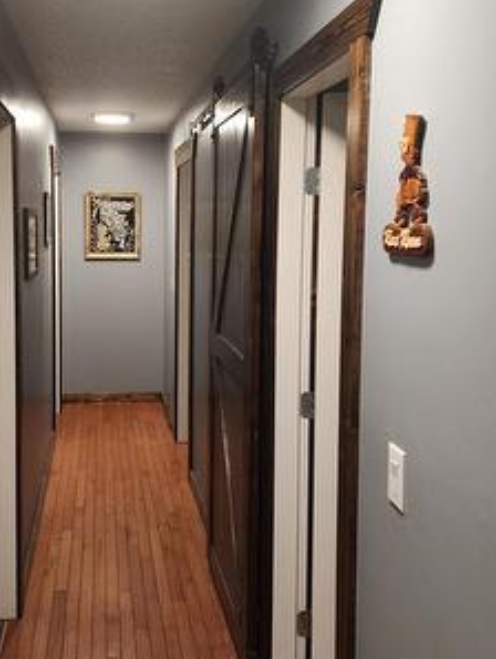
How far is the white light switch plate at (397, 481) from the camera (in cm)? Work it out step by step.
Endpoints: (397, 444), (395, 510)
Actual size ≈ 14.0 cm
Apparent size = √((397 - 395)² + (510 - 444)²) = 66 px
Focal length ≈ 600 px
Distance = focal length · actual size / apparent size = 600 · 14.0 / 66 = 127.3 cm
